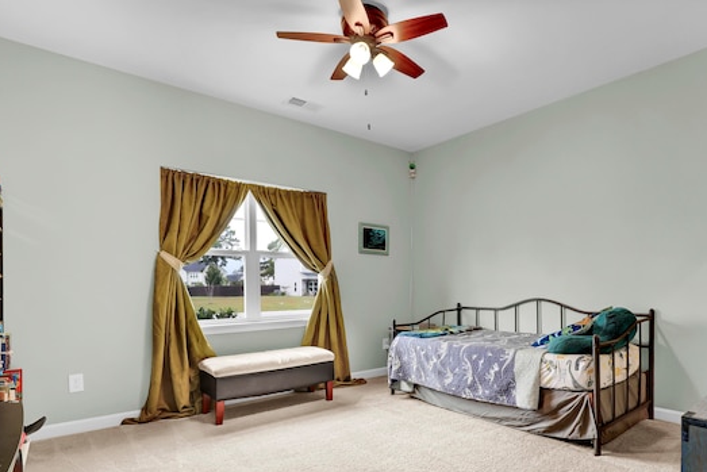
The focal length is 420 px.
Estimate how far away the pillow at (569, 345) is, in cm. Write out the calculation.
Edges: (548, 344), (592, 344)
Physical size: about 29.2 cm
Size in the image = 592 - 548 = 44 px
Distance = focal length * physical size / size in the image = 420 * 29.2 / 44 = 278.7 cm
